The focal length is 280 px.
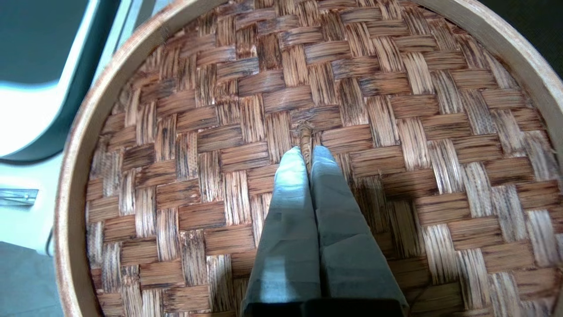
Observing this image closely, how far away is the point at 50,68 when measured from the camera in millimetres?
433

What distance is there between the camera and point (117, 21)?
431mm

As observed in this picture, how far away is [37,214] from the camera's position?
392mm

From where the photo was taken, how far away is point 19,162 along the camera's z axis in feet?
1.339

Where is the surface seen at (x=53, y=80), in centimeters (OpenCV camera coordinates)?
(-34.8, -12.1, 42.8)

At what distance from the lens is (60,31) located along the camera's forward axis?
44.1 centimetres

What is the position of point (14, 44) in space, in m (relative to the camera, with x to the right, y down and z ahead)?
(-0.427, -0.183, 0.450)

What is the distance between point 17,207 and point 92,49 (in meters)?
0.247

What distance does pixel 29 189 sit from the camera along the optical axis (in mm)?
399

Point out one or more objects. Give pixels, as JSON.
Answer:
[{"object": "weave", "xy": [220, 132]}]

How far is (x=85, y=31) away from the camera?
1.306 ft

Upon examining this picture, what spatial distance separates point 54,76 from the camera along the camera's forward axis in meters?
0.429
